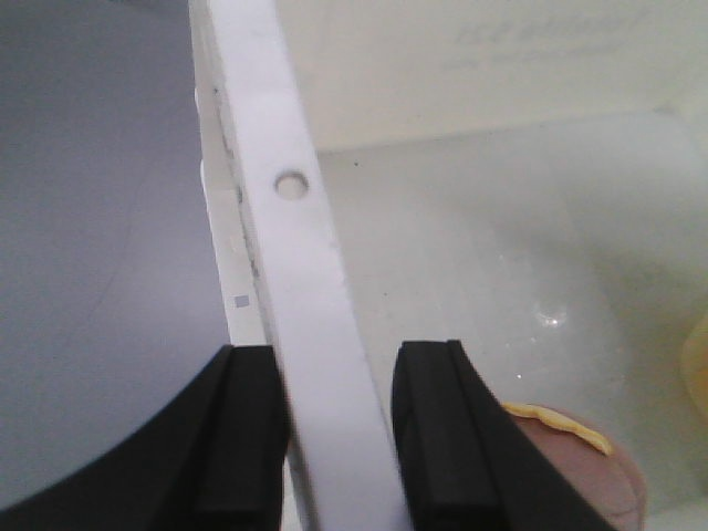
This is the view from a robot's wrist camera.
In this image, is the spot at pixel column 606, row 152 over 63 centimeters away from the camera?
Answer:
No
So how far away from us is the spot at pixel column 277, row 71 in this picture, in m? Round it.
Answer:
0.12 meters
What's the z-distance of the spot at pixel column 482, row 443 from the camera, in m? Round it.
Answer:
0.08 meters
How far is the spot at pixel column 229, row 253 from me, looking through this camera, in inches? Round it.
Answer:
12 inches
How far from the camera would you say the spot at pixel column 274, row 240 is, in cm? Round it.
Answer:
11 centimeters
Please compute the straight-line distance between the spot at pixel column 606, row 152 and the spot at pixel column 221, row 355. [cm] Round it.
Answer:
38 centimeters
